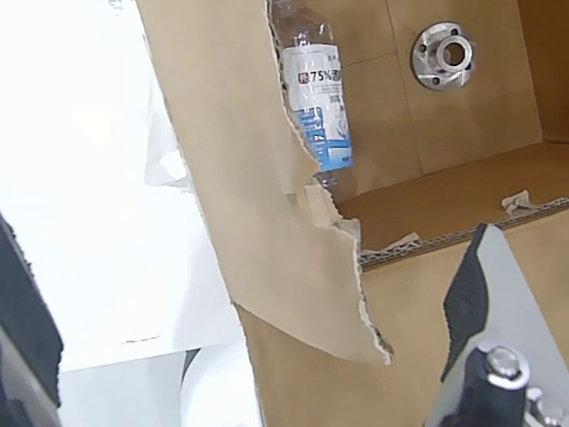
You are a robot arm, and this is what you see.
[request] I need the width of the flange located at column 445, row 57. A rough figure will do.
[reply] I'd estimate 5 centimetres.
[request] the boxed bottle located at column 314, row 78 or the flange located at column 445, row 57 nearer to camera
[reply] It looks like the boxed bottle is nearer.
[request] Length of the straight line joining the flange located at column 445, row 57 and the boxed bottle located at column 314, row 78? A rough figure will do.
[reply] They're about 14 centimetres apart.
